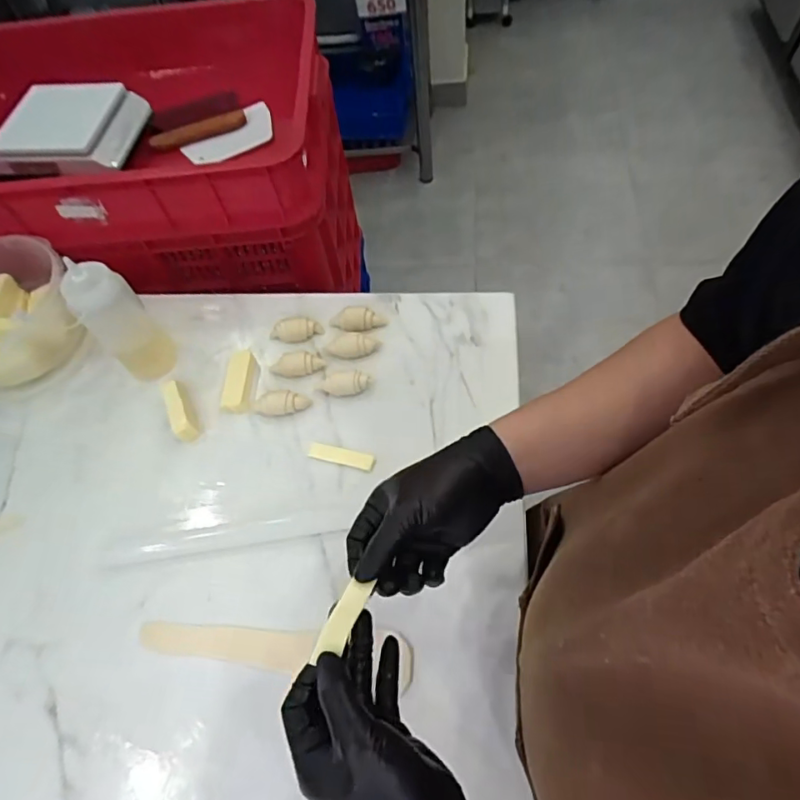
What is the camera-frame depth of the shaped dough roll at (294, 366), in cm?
67.3
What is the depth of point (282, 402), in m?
0.642
